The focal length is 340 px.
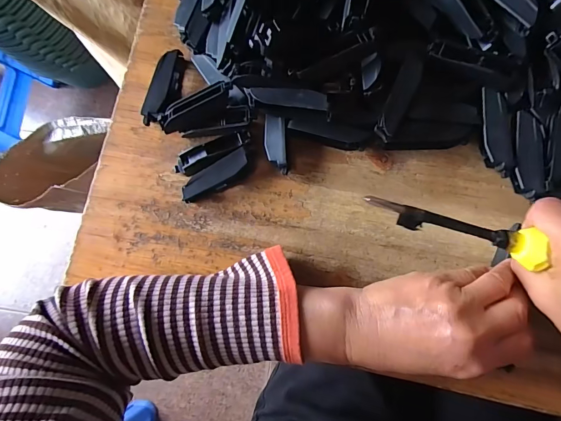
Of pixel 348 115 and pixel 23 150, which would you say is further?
pixel 23 150

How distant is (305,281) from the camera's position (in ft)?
0.910

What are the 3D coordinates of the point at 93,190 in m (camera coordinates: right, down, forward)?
(-0.174, -0.018, 0.326)

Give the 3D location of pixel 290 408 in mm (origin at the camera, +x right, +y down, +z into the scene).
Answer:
(13, 233, 397)

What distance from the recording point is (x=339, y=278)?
0.277 meters

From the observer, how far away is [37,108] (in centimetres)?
126.8

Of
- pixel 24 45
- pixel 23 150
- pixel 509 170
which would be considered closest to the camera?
pixel 509 170

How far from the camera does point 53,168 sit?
64.2 centimetres

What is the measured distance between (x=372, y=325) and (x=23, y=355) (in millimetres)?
219

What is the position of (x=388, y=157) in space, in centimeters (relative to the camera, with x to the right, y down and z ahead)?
(9.4, -4.6, 28.9)

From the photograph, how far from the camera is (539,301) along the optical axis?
0.197 meters

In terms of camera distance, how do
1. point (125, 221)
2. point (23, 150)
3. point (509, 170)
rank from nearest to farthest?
point (509, 170) < point (125, 221) < point (23, 150)

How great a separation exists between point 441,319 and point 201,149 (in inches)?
8.99

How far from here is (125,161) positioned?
1.070 feet

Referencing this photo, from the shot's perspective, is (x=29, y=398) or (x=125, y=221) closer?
(x=29, y=398)

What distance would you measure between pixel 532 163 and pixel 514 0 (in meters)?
0.123

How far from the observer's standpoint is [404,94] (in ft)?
0.856

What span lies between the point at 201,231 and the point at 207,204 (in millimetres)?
25

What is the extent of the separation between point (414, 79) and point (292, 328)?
20.9cm

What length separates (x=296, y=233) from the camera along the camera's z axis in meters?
0.290

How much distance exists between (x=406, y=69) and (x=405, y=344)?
0.203 meters

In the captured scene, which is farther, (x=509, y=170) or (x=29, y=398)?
(x=509, y=170)

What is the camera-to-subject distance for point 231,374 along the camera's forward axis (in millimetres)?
1005
